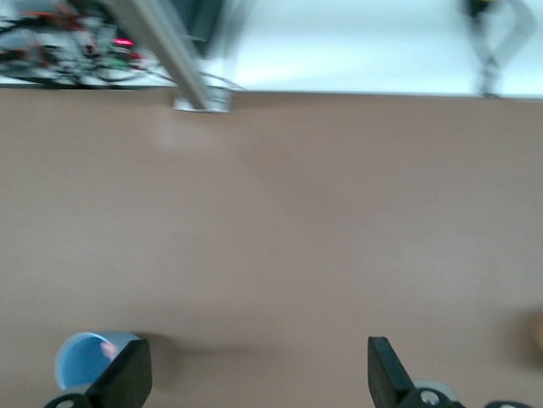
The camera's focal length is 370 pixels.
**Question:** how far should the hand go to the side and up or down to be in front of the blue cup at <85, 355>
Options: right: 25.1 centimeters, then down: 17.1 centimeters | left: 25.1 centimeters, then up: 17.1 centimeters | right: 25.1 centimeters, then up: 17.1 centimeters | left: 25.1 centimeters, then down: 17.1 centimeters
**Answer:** left: 25.1 centimeters, then down: 17.1 centimeters

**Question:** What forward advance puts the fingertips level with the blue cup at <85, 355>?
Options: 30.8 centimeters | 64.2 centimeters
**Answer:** 30.8 centimeters

